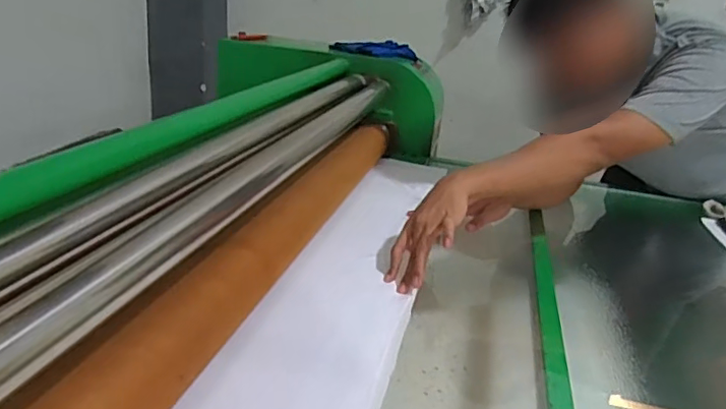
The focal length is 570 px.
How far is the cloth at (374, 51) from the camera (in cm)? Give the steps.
Endpoints: (328, 45), (418, 57)
Actual size: about 24.5 cm
Size in the image = sqrt((418 - 328)^2 + (57 - 45)^2) = 91 px
Depth = focal length * actual size / size in the image = 570 * 24.5 / 91 = 153.5 cm
